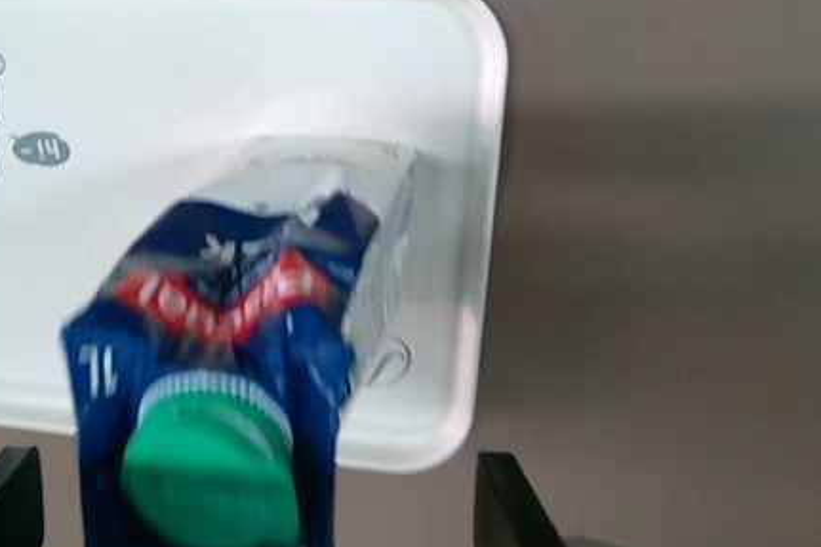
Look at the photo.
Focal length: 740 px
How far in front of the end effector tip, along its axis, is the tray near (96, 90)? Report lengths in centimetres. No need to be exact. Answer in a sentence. The along-axis distance from the fingertips to the tray near (96, 90) works out to 17 cm.
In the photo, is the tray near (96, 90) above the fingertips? Yes.
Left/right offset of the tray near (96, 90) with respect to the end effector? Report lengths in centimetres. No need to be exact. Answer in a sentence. The horizontal offset in the image from the tool tip to the tray near (96, 90) is 8 cm left.
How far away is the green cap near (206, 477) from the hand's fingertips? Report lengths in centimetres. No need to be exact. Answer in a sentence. The straight-line distance between the gripper tips and the green cap near (206, 477) is 3 cm.
